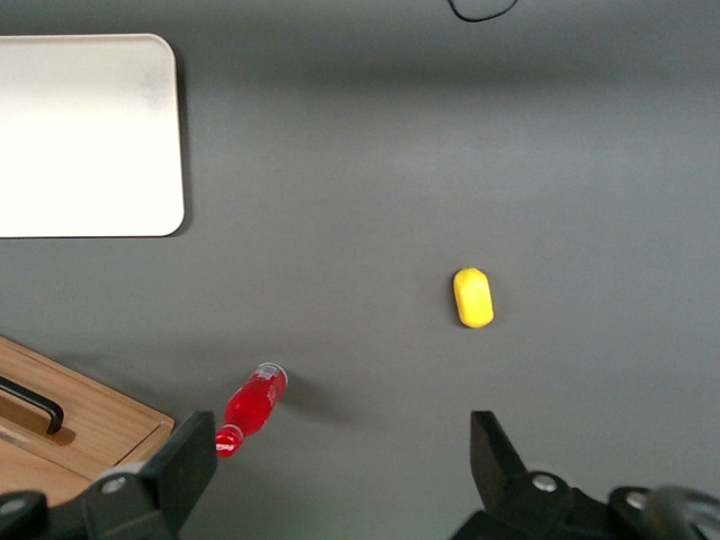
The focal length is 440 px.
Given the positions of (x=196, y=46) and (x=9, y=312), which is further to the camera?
(x=9, y=312)

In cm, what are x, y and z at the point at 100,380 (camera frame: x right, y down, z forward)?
(-39.6, 16.5, 64.2)

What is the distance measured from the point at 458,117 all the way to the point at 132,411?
0.614 m

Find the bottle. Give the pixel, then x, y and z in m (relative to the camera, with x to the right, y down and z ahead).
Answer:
(253, 405), at (-0.133, 0.160, 0.513)

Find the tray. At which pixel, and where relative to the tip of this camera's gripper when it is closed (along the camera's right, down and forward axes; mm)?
(84,134), offset (-377, -241, 437)

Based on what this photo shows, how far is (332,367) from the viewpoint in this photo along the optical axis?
0.630 m

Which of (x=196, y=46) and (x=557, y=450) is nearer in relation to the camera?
(x=196, y=46)

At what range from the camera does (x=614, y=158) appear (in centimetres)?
58.1

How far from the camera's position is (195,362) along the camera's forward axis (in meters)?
0.635

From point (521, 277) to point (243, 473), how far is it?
50.6cm

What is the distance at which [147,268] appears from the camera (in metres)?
0.617

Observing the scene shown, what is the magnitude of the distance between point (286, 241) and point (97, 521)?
530mm

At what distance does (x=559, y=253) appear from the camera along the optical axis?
0.600 m

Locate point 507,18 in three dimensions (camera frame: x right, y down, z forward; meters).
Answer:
(0.186, -0.329, 0.561)

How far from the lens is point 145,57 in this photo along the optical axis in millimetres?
576

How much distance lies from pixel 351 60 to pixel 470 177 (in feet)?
0.730

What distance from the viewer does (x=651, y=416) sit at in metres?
0.630

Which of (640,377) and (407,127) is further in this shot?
(640,377)

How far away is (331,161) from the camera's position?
59.0cm
